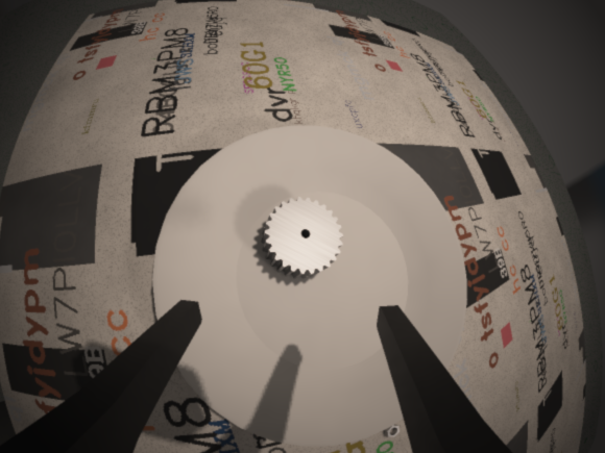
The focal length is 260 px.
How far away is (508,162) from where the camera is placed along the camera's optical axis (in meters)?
0.301

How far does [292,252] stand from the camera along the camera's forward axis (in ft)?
0.473

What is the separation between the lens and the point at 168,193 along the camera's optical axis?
0.160 m

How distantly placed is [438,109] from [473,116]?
0.302 ft

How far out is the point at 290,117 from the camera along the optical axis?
209 mm

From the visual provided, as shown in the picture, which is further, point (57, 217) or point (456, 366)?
point (456, 366)

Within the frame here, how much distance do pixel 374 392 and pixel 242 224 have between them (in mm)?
139

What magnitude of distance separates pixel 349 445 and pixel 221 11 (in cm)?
48.2

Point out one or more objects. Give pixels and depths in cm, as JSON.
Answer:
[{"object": "nut", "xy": [393, 432], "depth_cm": 13.7}, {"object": "plate", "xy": [323, 322], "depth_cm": 15.4}, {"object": "gear", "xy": [297, 247], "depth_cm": 14.6}]

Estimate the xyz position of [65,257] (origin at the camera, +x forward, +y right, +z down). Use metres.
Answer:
(0.123, -0.163, 0.025)

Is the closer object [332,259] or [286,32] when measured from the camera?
[332,259]

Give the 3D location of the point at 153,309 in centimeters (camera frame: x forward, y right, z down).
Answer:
(13.3, -9.0, 5.2)

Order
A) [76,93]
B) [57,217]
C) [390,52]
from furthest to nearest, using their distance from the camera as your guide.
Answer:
1. [390,52]
2. [76,93]
3. [57,217]

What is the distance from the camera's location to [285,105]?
0.696ft

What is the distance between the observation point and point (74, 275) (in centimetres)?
12.2

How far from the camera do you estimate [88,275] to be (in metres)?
0.126

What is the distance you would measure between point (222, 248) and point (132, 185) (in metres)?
0.083

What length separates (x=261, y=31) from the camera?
9.83 inches
